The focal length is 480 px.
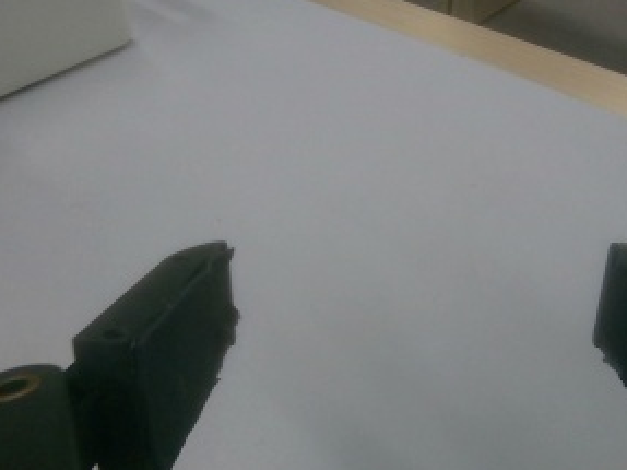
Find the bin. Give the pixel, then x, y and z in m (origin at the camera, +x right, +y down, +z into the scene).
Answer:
[5,27], at (-0.193, -0.131, 0.324)

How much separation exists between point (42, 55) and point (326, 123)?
8.07 inches

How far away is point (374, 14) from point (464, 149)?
0.824 feet

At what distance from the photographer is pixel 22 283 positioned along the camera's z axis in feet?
0.781

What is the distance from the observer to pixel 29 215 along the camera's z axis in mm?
269

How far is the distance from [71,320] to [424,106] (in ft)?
0.778

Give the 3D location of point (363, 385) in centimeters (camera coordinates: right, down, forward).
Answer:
(2.0, 6.1, 18.9)

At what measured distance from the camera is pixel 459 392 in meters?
0.183

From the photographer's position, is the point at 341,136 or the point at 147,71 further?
the point at 147,71

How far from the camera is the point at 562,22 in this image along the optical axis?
6.034 ft

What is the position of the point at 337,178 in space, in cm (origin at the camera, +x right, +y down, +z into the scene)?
(1.4, -3.2, 27.1)

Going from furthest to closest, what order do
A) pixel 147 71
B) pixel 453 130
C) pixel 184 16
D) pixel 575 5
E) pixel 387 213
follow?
pixel 575 5, pixel 184 16, pixel 147 71, pixel 453 130, pixel 387 213

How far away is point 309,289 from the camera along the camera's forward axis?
22.2 centimetres

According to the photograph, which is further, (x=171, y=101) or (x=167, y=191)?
(x=171, y=101)

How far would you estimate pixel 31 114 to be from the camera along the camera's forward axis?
33.3cm

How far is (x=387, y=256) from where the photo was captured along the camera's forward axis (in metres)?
0.231

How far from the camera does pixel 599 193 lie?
248 mm

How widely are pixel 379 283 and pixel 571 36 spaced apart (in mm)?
2011
